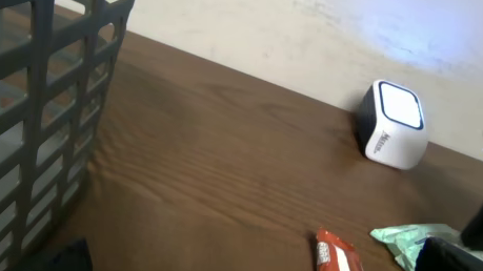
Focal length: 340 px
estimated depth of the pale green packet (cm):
36.3
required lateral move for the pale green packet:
right
